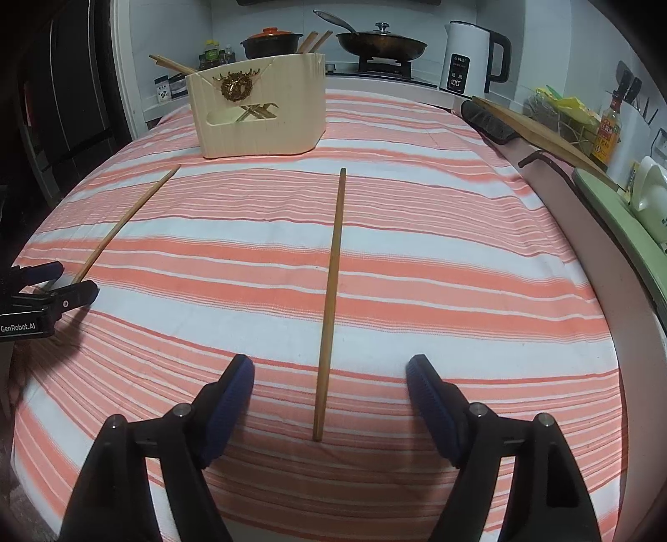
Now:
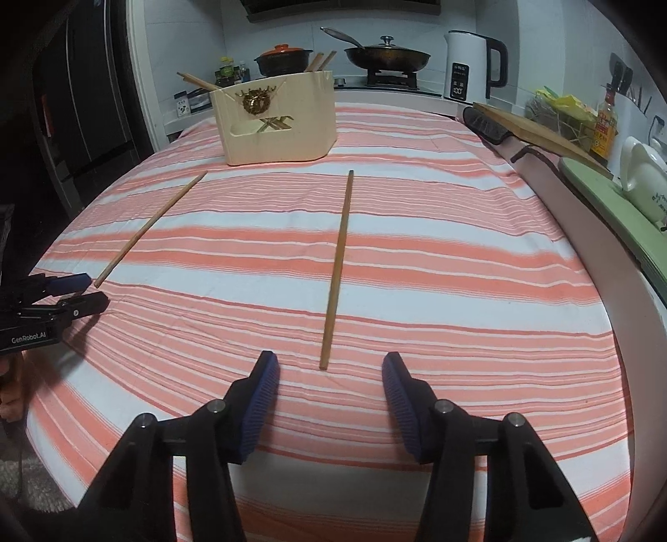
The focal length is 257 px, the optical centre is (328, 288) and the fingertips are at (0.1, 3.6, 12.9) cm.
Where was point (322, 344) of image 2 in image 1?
[315, 408]
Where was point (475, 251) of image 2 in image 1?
[486, 278]
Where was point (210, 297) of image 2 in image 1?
[178, 337]
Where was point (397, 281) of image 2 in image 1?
[400, 320]
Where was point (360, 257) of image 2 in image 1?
[356, 287]
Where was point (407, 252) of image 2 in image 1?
[409, 279]
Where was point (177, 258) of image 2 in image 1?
[141, 279]
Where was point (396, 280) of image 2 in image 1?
[400, 319]
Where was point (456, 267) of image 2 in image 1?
[466, 300]
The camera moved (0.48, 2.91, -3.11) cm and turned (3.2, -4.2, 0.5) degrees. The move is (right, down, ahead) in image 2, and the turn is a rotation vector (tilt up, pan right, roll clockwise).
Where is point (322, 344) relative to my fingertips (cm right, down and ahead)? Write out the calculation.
In image 1: (315, 408)
Lens distortion: too large to triangulate
Depth ≈ 13.5 cm
Right of the camera = (x - centre x) · depth / focal length = (322 - 328) · 13.5 / 257 = -0.3 cm
Down from the camera = (y - centre y) · depth / focal length = (344 - 288) · 13.5 / 257 = 2.9 cm
From the fingertips = (right, down, depth) - fingertips = (-0.3, 2.9, 13.5) - (0.1, 3.6, 12.9) = (-0.4, -0.7, 0.6) cm
Between the fingers? maybe
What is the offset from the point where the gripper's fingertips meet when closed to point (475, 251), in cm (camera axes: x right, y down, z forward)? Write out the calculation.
In image 1: (486, 278)
Lens distortion: too large to triangulate
Depth ≈ 17.4 cm
Right of the camera ≈ 11.3 cm
Down from the camera ≈ -2.9 cm
From the fingertips = (right, down, depth) - fingertips = (11.3, -2.9, 17.4) - (0.1, 3.6, 12.9) = (11.2, -6.5, 4.5) cm
Between the fingers? no
